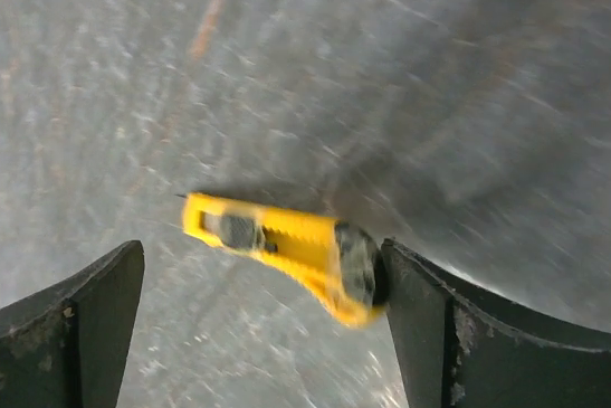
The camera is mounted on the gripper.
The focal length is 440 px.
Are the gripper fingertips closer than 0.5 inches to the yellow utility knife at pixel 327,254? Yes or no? no
